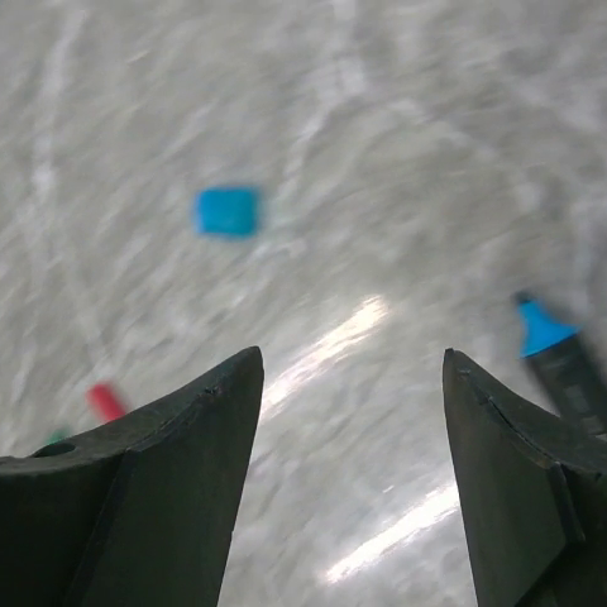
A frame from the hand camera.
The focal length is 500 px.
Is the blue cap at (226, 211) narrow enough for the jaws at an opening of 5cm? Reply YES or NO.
YES
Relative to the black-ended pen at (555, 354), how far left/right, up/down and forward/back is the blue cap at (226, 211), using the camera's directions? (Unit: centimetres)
left: 15.7cm, up: 7.1cm and forward: 4.9cm
